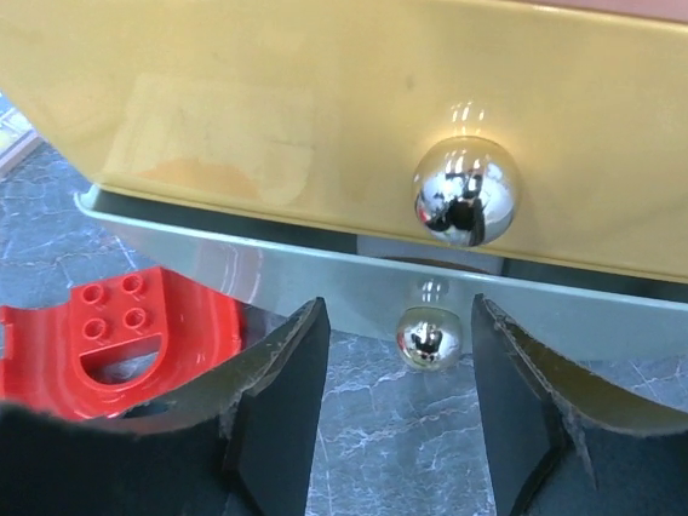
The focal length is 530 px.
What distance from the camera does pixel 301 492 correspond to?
10.8 centimetres

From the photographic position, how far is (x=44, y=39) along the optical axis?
111 mm

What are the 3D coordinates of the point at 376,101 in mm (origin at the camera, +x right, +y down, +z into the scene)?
(7, -31, 104)

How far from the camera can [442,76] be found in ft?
0.32

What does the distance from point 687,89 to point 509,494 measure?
0.08 metres

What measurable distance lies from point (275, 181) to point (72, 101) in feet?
0.16

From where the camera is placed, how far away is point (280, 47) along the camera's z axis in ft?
0.32

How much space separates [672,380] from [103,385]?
23.7 cm

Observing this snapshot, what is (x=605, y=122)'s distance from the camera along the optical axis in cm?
9.7

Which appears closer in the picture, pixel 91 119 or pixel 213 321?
pixel 91 119

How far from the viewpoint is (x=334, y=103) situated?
0.11m

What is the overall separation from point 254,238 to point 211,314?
3.29 inches

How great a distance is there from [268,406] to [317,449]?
142mm

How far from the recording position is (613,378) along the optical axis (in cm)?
21.8

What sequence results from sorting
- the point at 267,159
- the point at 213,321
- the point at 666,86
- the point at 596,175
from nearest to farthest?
the point at 666,86, the point at 596,175, the point at 267,159, the point at 213,321

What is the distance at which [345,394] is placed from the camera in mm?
225

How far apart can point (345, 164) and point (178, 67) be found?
0.04 meters

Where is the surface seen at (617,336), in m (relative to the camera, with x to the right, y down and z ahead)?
(0.094, 0.027, 0.171)

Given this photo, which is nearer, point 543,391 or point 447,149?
point 543,391

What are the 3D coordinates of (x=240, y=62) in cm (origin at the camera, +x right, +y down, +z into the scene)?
(-2.0, -3.8, 10.4)

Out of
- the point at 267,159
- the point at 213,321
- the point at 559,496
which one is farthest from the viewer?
the point at 213,321

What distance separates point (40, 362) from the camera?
0.751 feet

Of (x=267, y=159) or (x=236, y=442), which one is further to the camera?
(x=267, y=159)
